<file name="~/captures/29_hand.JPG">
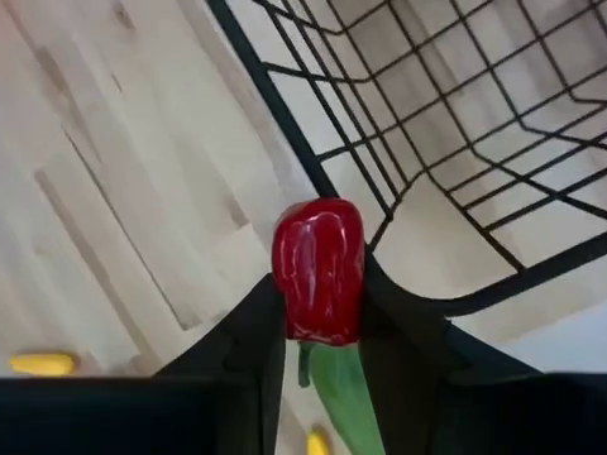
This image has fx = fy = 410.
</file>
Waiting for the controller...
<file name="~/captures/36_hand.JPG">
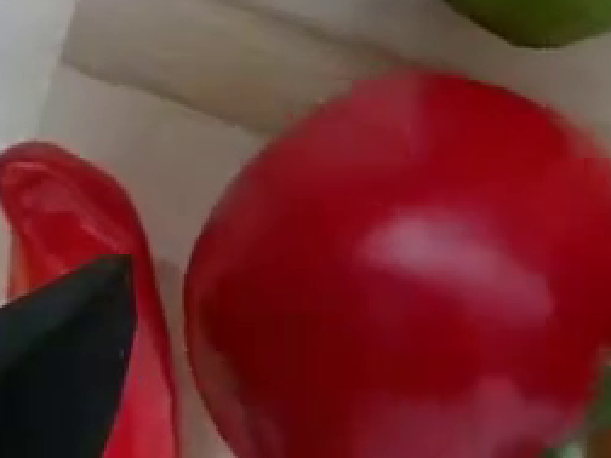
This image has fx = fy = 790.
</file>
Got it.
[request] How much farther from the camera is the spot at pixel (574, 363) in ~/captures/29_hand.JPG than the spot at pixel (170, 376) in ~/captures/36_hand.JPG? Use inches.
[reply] 3.8 inches.
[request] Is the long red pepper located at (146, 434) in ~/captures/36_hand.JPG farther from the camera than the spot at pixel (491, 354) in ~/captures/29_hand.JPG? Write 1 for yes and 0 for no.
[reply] 1
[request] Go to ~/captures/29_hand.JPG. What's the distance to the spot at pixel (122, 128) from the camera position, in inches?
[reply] 10.5 inches.
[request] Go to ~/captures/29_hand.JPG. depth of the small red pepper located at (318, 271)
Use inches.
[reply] 3.8 inches.
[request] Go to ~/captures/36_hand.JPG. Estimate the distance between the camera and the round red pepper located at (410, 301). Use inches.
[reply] 3.6 inches.
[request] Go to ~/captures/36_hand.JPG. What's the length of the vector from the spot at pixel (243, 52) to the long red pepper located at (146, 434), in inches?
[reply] 2.8 inches.
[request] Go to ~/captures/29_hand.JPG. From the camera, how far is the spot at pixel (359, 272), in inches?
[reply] 3.9 inches.
